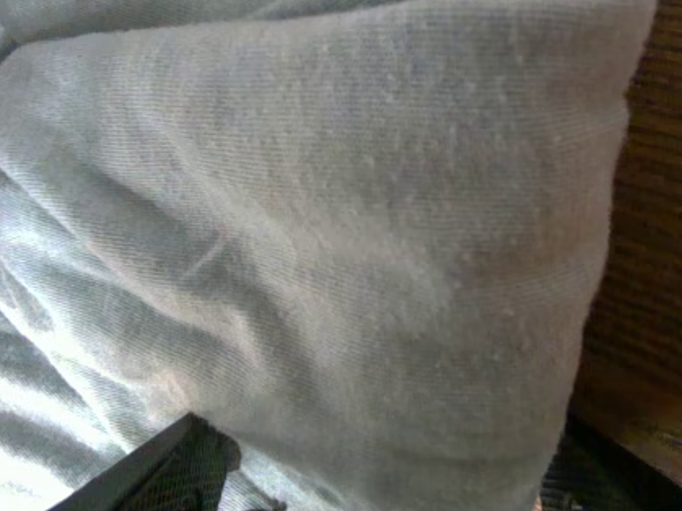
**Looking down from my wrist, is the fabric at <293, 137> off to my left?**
Yep

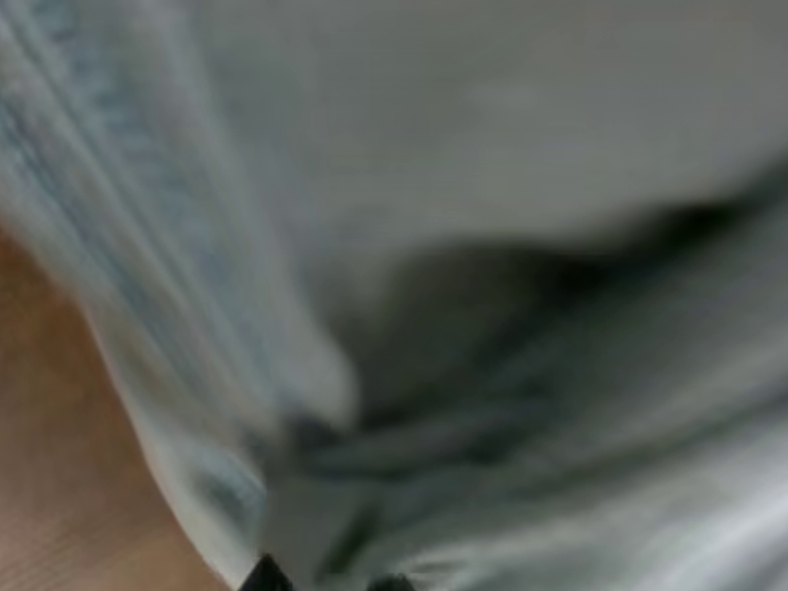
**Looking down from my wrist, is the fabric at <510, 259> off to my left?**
Nope

